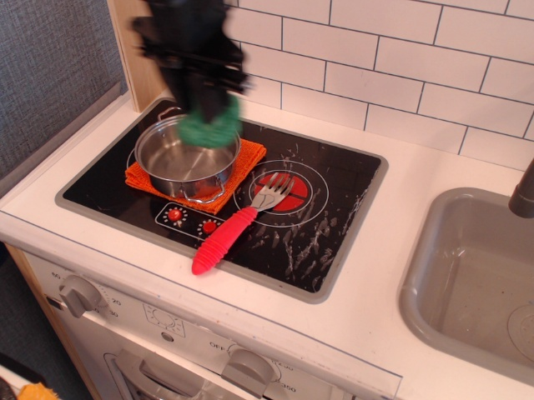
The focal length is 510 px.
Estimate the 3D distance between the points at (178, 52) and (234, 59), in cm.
4.5
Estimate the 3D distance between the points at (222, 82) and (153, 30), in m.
0.065
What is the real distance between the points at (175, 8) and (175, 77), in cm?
6.9
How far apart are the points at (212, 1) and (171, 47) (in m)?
0.042
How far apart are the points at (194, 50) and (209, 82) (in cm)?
2.4
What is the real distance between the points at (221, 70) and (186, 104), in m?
0.060
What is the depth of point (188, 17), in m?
0.331
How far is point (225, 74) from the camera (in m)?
0.352
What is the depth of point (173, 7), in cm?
31.9
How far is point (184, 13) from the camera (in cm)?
32.7
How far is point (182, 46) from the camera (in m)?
0.343
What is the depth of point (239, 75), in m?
0.345
